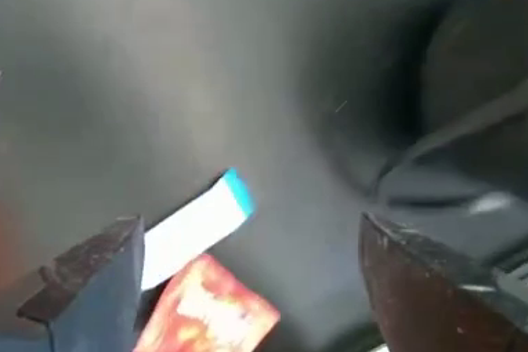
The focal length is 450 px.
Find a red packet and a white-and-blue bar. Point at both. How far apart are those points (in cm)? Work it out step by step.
Red packet: at (208, 314), depth ≈ 29.7 cm
White-and-blue bar: at (192, 224), depth ≈ 27.8 cm
Difference in the image plane ≈ 6.3 cm
Depth difference = 29.7 − 27.8 = 1.9 cm
Straight-line distance = √(difference in the image plane² + depth difference²) = √(6.3² + 1.9²) = 6.6 cm
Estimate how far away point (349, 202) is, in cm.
31.6
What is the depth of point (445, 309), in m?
0.073
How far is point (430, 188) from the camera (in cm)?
33.4
